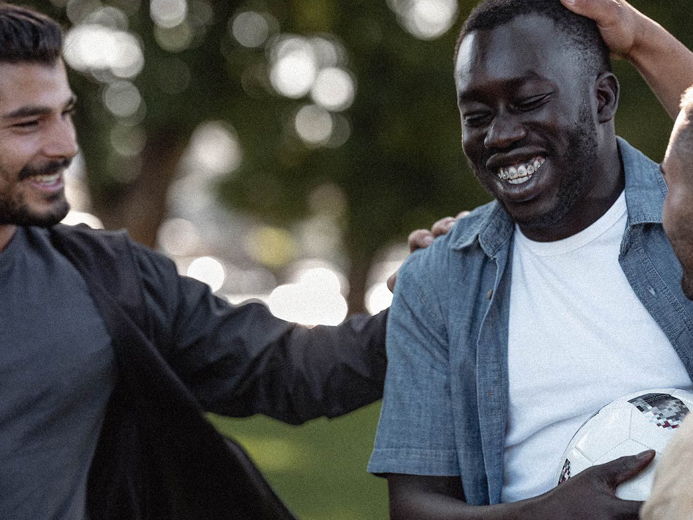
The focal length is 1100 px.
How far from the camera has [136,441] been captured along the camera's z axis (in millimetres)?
4313

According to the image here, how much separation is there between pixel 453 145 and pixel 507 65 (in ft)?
53.5

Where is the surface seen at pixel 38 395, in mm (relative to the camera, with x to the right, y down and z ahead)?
(-1126, 497, 4030)

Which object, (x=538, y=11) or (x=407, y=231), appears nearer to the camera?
(x=538, y=11)

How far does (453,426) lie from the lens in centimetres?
336

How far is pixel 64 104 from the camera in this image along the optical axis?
4383 millimetres

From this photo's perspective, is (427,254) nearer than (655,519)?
No

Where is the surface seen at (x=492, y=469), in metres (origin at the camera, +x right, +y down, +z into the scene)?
(0.43, 0.61, 3.25)

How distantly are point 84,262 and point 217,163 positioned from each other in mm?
25402

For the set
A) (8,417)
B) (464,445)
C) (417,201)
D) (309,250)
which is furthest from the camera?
(309,250)

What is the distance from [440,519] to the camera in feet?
10.4

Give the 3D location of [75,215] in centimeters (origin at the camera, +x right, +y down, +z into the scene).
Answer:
(-700, -116, 2845)

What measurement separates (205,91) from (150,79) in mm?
1137

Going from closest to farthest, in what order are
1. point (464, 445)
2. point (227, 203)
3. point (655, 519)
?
point (655, 519) < point (464, 445) < point (227, 203)

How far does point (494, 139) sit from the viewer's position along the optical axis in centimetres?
331

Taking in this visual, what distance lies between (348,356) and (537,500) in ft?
4.82

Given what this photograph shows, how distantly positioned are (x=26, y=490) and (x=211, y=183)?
77.2 ft

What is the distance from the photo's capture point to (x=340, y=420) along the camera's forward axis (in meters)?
15.6

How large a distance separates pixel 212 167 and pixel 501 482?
86.7ft

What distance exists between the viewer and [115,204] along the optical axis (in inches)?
767

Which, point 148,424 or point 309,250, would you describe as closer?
point 148,424

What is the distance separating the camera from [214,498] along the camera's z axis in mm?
4350

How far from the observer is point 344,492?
32.6ft
